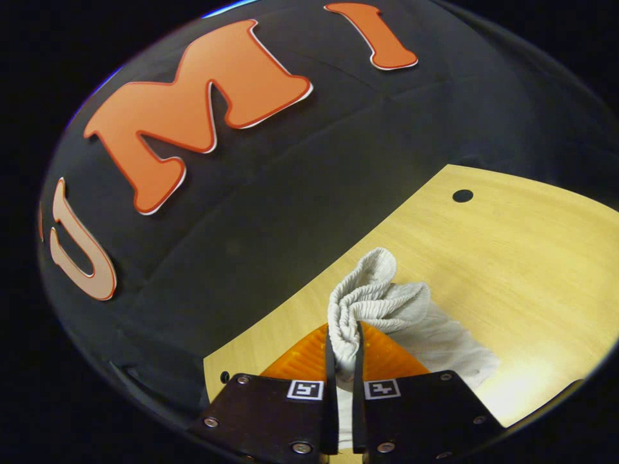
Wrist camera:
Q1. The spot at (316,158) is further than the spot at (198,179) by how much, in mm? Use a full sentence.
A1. The extra depth of the spot at (316,158) over the spot at (198,179) is 64 mm.

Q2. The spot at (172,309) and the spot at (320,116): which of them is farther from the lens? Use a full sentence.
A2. Measured from the camera, the farther of the spot at (172,309) and the spot at (320,116) is the spot at (172,309).

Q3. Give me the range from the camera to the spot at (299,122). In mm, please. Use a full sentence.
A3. Measured from the camera, the spot at (299,122) is 386 mm away.

